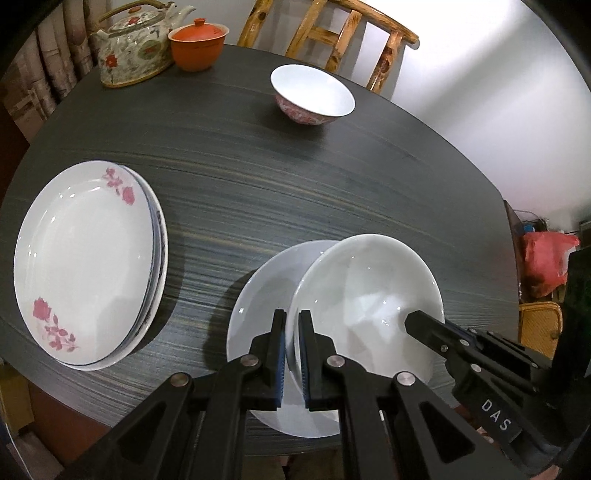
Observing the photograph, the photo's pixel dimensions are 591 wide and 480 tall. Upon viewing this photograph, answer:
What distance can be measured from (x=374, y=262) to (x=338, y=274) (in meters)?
0.03

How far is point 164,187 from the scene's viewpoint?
0.19 metres

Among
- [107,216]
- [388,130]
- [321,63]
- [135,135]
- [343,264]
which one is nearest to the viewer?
[343,264]

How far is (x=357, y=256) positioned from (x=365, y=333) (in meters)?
0.06

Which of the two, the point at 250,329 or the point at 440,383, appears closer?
the point at 250,329

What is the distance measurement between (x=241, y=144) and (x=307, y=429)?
0.28 meters

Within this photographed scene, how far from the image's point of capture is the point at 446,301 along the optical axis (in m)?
0.28

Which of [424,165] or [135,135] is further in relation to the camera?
[424,165]

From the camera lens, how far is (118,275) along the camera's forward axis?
0.15m

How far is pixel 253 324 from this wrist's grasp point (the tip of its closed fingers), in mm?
26

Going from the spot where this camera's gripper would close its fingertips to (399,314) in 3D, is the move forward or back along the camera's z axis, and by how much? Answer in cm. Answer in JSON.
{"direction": "forward", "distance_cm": 1.9}

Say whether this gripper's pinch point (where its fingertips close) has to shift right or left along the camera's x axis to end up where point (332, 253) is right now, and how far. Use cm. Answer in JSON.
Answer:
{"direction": "right", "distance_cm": 2.1}

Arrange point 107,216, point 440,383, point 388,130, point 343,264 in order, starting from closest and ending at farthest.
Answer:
point 343,264, point 107,216, point 440,383, point 388,130

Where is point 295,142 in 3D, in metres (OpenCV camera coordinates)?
(0.005, -0.138, 0.255)

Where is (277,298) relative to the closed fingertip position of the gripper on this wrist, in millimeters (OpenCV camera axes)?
(-9, -7, 16)

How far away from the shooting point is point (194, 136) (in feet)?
0.70

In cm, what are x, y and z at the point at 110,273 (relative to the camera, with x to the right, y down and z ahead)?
(-15.7, 1.6, 15.1)

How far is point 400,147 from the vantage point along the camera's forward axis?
0.33 m

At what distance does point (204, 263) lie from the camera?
7.52 inches

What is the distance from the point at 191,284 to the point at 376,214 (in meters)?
0.23

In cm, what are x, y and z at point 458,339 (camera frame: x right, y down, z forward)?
(10.0, 5.1, 10.2)

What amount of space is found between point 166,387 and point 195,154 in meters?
0.23

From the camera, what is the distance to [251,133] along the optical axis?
0.24 meters

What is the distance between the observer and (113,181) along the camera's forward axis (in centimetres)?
14.4

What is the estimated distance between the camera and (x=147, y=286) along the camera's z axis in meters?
0.13

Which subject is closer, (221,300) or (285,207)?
(221,300)
